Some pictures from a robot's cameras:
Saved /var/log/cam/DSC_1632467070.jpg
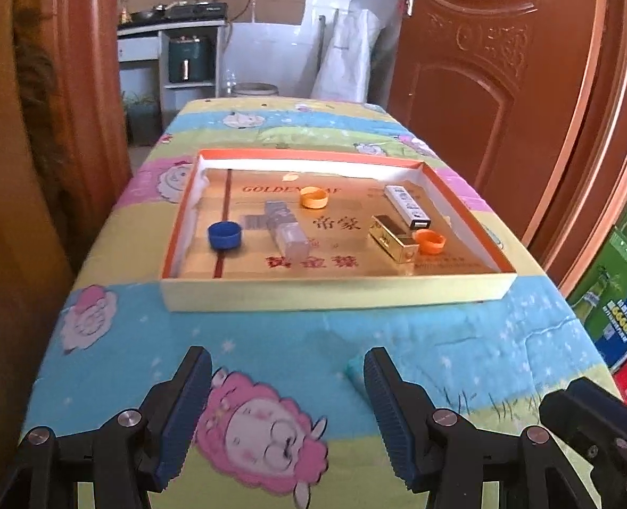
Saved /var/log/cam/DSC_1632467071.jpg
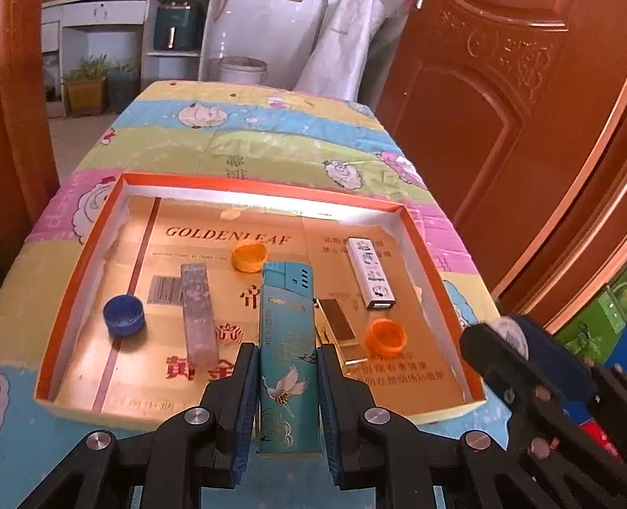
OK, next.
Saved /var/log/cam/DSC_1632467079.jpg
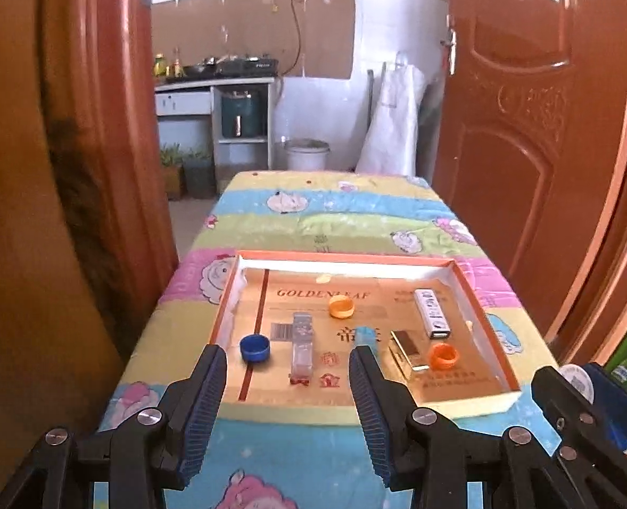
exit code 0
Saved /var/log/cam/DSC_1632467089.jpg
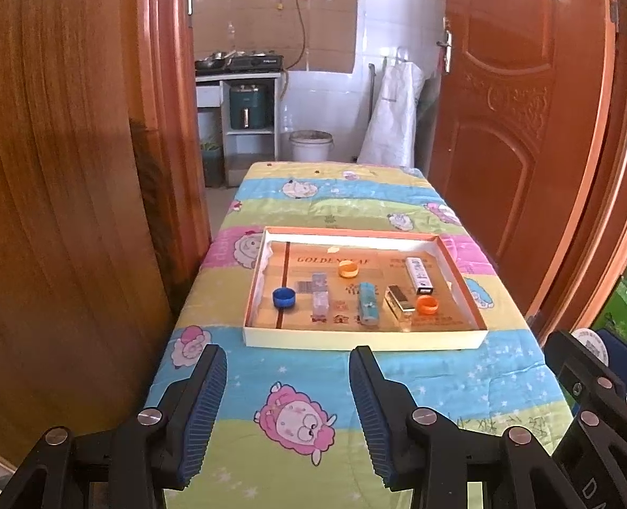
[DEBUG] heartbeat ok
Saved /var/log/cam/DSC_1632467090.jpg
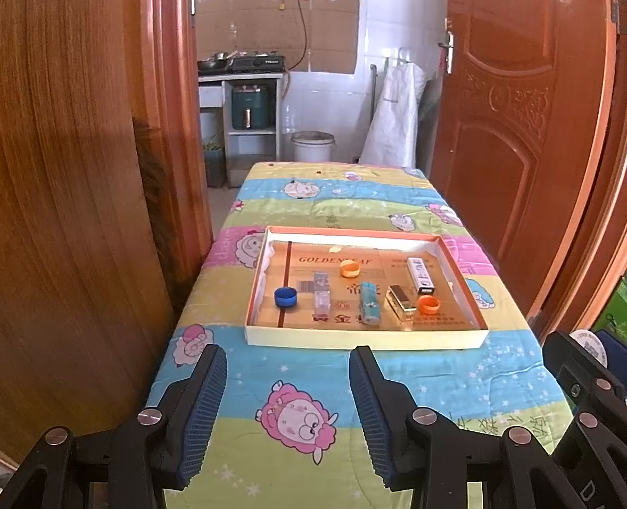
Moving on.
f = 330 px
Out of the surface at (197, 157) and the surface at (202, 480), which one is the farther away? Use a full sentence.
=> As for the surface at (197, 157) and the surface at (202, 480), the farther away is the surface at (197, 157).
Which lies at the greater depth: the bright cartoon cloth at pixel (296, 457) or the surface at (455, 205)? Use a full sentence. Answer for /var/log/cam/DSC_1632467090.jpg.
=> Of the bright cartoon cloth at pixel (296, 457) and the surface at (455, 205), the camera is farther from the surface at (455, 205).
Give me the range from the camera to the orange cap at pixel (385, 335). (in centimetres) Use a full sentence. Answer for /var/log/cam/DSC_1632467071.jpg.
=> The distance from the camera to the orange cap at pixel (385, 335) is 24.6 cm.
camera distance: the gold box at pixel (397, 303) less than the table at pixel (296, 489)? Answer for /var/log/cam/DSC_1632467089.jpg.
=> No.
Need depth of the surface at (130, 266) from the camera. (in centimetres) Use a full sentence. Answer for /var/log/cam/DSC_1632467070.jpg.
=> As far as I can tell, the surface at (130, 266) is 25.1 cm from the camera.
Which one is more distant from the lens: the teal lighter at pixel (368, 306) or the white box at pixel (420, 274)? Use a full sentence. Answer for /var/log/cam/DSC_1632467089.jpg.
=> Measured from the camera, the farther of the teal lighter at pixel (368, 306) and the white box at pixel (420, 274) is the white box.
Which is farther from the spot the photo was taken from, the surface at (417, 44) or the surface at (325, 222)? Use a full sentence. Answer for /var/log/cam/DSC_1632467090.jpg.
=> Between the surface at (417, 44) and the surface at (325, 222), the object deeper in the scene is the surface at (417, 44).
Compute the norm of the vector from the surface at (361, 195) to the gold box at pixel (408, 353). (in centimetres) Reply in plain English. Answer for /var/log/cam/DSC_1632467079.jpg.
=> Straight-line distance, the surface at (361, 195) to the gold box at pixel (408, 353): 46.0 cm.
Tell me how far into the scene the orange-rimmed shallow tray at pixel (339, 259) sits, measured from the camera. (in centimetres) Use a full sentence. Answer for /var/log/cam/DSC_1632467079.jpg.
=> The orange-rimmed shallow tray at pixel (339, 259) appears at a camera distance of 43.2 cm.
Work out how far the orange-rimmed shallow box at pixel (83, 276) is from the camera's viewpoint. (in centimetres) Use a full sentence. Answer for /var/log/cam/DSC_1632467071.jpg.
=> The photo places the orange-rimmed shallow box at pixel (83, 276) at a depth of 20.1 cm.
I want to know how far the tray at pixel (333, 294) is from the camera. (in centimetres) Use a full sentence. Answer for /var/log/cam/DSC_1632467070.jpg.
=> The range from the camera to the tray at pixel (333, 294) is 23.3 cm.
